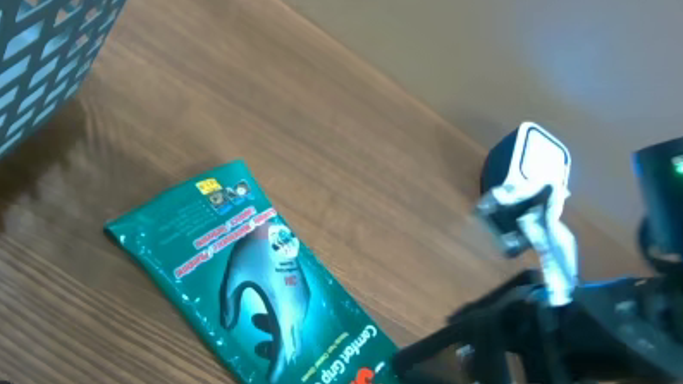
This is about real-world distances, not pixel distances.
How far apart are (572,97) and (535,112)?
0.157 feet

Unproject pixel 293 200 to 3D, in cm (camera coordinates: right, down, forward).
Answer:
(-4.6, 0.8, 52.5)

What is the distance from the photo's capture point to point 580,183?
33.17 inches

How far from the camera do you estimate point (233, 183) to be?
46.7cm

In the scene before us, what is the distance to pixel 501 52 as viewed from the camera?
0.738 metres

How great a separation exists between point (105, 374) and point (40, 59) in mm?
190

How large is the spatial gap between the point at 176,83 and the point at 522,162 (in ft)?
1.361

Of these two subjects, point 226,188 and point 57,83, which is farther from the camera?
point 226,188

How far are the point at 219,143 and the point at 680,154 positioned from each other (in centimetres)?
35.8

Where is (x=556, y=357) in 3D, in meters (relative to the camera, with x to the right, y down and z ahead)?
(0.116, 0.090, 0.309)

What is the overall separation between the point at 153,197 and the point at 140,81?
0.131m

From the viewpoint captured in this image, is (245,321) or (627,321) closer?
(627,321)

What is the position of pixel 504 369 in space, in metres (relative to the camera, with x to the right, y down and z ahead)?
(0.087, 0.095, 0.303)

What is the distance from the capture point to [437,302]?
1.829ft

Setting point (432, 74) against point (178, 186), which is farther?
point (432, 74)

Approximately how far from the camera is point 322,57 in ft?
2.328

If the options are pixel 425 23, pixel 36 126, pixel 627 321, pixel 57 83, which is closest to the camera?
pixel 627 321

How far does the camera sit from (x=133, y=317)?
0.363 meters

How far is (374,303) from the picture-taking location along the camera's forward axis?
505 mm

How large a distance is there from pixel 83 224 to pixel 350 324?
0.717 feet

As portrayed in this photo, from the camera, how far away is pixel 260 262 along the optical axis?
0.430m

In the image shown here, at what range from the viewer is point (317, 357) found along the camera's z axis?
416 mm

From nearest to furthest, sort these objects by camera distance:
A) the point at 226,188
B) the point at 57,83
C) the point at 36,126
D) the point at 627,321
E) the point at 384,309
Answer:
the point at 627,321 < the point at 57,83 < the point at 36,126 < the point at 226,188 < the point at 384,309
